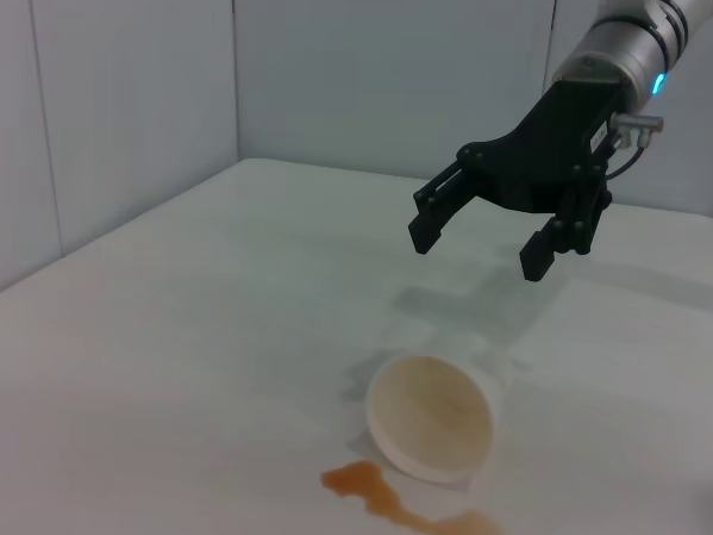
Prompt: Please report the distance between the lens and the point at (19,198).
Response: ~56.8 centimetres

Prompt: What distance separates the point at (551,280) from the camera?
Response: ~65.2 centimetres

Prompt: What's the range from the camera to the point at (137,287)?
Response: ~58.2 centimetres

